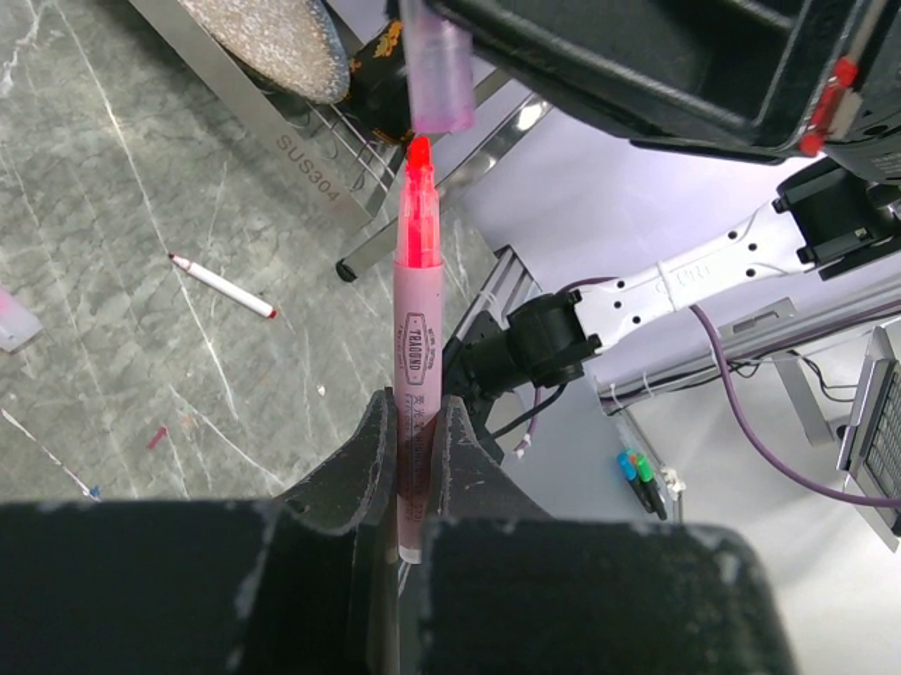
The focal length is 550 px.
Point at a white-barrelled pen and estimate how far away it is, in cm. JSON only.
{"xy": [258, 305], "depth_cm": 41.8}
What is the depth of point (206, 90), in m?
0.475
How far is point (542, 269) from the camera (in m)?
0.858
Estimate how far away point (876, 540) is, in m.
1.023
